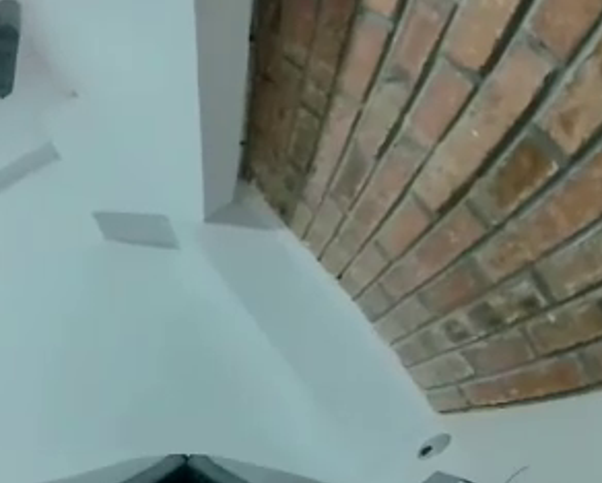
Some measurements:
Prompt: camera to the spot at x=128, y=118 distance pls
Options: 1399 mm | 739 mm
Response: 739 mm

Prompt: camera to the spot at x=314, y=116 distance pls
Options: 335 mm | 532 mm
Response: 532 mm

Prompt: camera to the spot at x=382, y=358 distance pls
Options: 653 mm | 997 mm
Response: 653 mm

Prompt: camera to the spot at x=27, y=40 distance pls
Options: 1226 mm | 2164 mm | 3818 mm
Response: 1226 mm

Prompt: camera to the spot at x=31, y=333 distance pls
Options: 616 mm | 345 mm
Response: 616 mm

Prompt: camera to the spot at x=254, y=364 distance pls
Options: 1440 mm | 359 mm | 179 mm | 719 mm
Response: 719 mm

